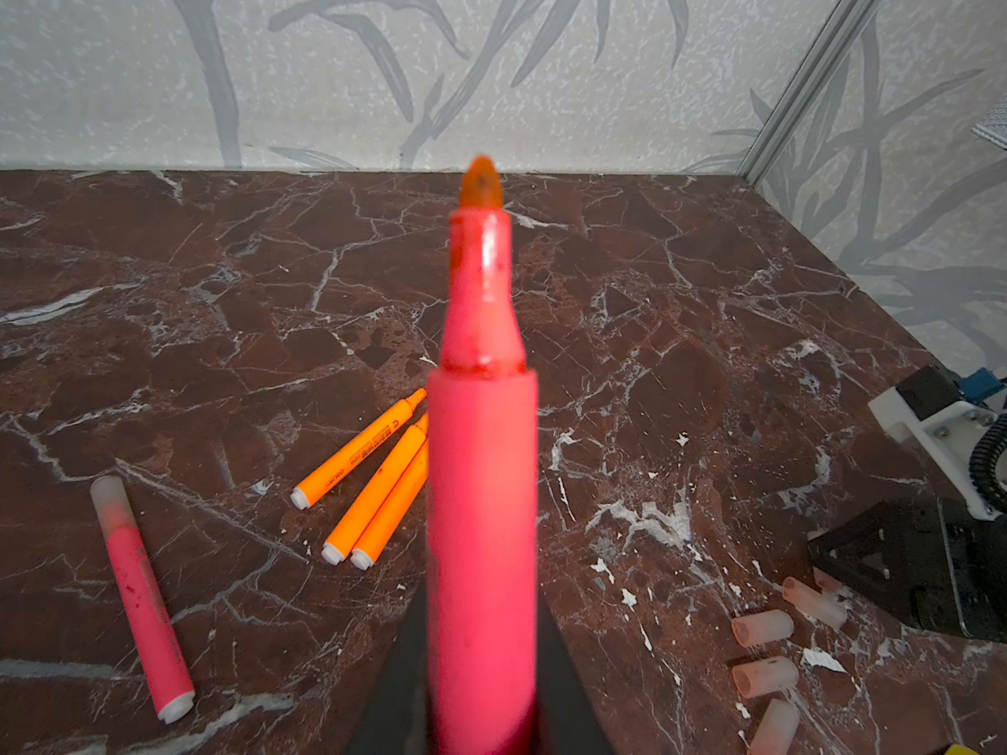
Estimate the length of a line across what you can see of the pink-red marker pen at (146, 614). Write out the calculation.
Actual span ~ 13.6 cm
Edge pixels: (102, 476), (180, 717)
Span in pixels = sqrt((180 - 102)**2 + (717 - 476)**2) = 253 px
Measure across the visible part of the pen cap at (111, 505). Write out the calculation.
Actual span ~ 3.3 cm
Edge pixels: (102, 476), (119, 527)
Span in pixels = sqrt((119 - 102)**2 + (527 - 476)**2) = 54 px
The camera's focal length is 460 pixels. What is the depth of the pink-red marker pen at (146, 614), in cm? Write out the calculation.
Depth = focal length * actual span / span in pixels = 460 * 13.6 / 253 = 24.7 cm
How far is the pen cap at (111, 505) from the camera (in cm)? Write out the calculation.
Depth = focal length * actual span / span in pixels = 460 * 3.3 / 54 = 28.1 cm
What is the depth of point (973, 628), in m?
0.234
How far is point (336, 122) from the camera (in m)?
0.547
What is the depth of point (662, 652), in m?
0.286
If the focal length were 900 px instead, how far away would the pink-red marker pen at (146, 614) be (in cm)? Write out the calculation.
Depth = focal length * actual span / span in pixels = 900 * 13.6 / 253 = 48.4 cm
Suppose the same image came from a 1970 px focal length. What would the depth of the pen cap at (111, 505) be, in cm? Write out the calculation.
Depth = focal length * actual span / span in pixels = 1970 * 3.3 / 54 = 120.4 cm
